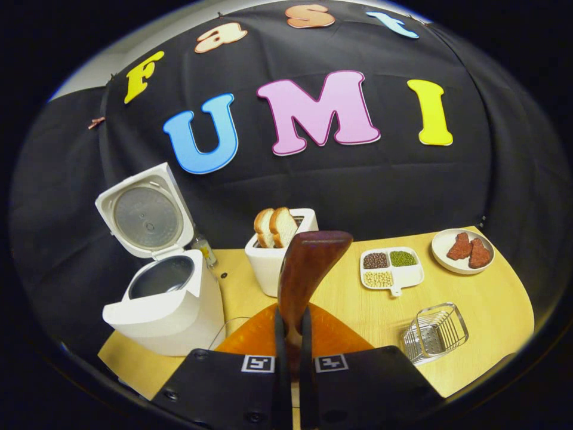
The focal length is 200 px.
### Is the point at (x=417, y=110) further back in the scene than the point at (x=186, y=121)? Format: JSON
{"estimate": false}

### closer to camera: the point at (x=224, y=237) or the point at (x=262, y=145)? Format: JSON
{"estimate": "point at (x=262, y=145)"}

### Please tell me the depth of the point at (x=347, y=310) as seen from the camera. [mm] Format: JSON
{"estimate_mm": 352}

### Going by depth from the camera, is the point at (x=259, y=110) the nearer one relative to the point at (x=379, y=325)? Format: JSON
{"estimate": false}

